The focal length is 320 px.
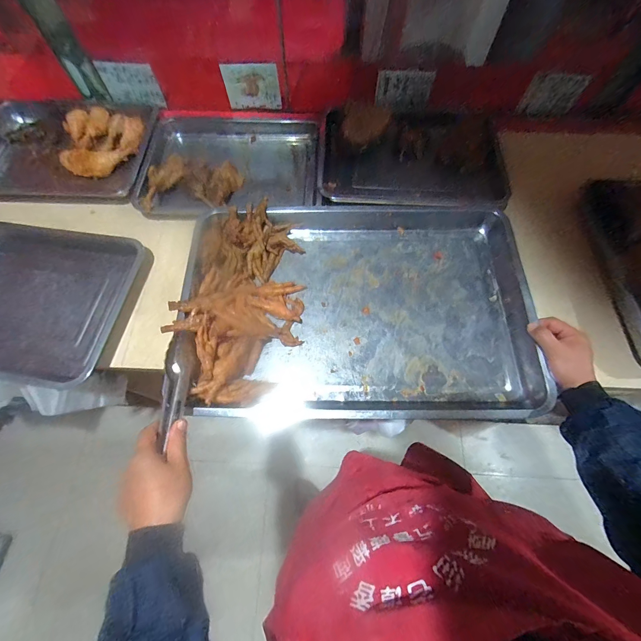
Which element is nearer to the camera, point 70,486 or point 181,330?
point 181,330

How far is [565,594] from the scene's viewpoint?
8.06 inches

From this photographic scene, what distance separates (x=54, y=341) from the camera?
1.825ft

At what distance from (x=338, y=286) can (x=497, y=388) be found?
320 mm

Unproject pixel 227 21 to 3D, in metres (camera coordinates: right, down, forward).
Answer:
(-0.249, -0.805, 0.851)

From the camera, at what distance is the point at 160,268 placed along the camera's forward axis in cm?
61.8

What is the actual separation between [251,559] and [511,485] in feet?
3.568

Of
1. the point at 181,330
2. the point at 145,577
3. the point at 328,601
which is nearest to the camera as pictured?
the point at 328,601

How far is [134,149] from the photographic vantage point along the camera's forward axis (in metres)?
0.714

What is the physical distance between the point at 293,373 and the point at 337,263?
23.0 centimetres

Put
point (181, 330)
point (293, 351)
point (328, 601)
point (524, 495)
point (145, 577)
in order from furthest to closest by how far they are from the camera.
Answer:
point (524, 495) > point (293, 351) > point (181, 330) > point (145, 577) > point (328, 601)

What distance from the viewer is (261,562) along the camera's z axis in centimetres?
116.4

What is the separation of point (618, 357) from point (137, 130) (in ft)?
3.498

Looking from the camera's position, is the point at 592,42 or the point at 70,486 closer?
the point at 592,42

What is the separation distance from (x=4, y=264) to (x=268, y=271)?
1.735ft

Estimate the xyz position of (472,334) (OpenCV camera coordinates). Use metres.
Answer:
(0.268, 0.025, 0.556)

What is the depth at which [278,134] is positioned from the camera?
0.761 meters

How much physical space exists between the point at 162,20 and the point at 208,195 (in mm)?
582

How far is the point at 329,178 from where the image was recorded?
690mm

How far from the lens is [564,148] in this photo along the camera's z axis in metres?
0.732

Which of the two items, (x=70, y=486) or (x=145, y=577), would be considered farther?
(x=70, y=486)

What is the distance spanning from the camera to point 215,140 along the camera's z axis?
753mm

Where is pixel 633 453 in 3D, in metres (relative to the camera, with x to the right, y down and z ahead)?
(0.379, 0.161, 0.382)
